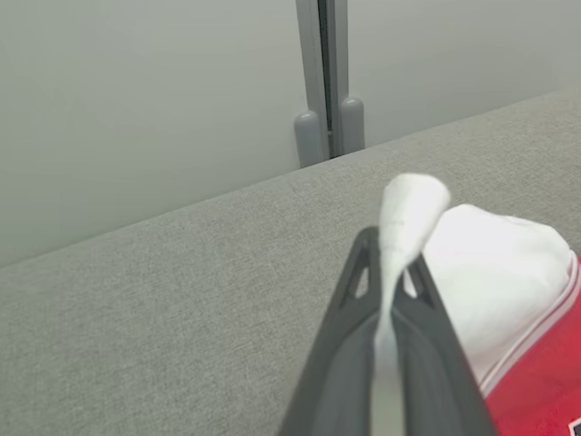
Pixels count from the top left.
estimated depth of the spot at pixel x=138, y=95 (centimetres) = 56.5
farther from camera (the spot at pixel x=50, y=78 vs the spot at pixel x=572, y=428) = spot at pixel x=50, y=78
range to the spot at pixel x=561, y=429 (centimetres) = 19.5
3D distance between the spot at pixel x=413, y=11 and the spot at pixel x=572, y=428 (centimetres) = 57.8
the spot at pixel x=380, y=94 depth value (centimetres) = 68.4
the spot at pixel x=338, y=130 camera distance (centimetres) = 71.1
